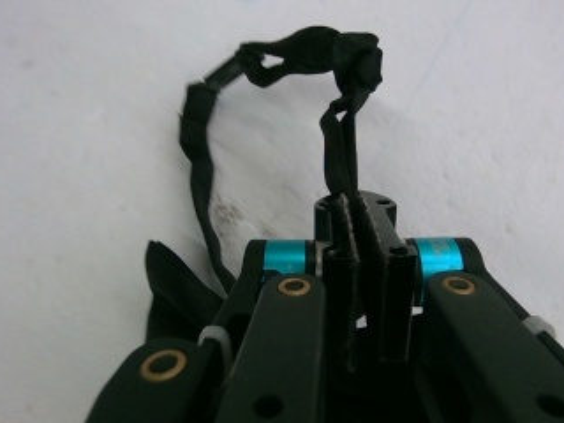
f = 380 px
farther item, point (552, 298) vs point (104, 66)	Point (104, 66)
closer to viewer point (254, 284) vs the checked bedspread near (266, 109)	Checked bedspread not found
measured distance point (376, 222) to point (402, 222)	2.3 in
